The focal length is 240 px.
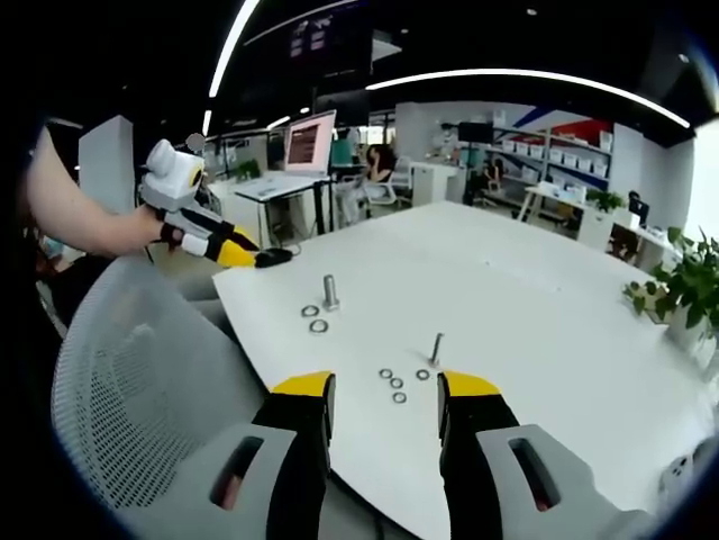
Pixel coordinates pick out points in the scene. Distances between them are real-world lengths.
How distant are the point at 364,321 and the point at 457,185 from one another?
3801 mm

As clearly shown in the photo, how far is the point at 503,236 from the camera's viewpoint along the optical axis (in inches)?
30.58

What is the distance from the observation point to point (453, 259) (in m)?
0.613

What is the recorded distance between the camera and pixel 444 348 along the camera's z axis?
344 millimetres

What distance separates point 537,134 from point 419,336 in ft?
17.626

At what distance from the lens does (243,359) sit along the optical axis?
0.324 meters

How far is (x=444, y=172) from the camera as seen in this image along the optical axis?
3377 mm

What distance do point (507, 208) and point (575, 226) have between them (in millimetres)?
1538

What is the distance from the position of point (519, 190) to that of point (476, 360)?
5.116 m

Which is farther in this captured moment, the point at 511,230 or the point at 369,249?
the point at 511,230

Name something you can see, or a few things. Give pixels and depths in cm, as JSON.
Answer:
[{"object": "thin stud", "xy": [436, 349], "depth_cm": 30.1}, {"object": "thick stud", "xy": [329, 291], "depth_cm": 41.3}]

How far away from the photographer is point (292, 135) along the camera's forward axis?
0.856 meters

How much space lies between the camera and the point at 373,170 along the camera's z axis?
2.315m

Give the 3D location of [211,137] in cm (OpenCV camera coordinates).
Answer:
(-373.4, -295.5, 379.7)

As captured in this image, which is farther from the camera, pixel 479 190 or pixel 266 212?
pixel 479 190

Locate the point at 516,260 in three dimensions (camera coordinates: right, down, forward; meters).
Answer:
(0.410, -0.024, 0.614)

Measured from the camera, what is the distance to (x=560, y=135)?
10.698 feet

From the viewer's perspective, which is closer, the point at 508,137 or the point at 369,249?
the point at 369,249
